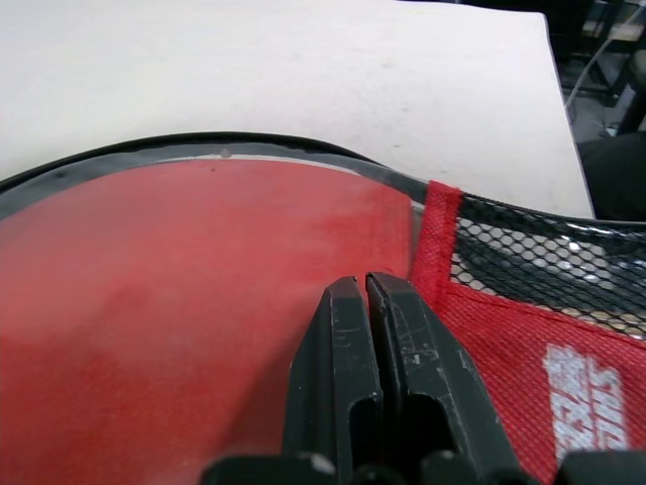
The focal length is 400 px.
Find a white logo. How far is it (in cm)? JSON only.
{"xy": [586, 399], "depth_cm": 9.2}
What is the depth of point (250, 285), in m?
0.111
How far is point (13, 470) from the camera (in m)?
0.084
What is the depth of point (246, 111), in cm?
22.4
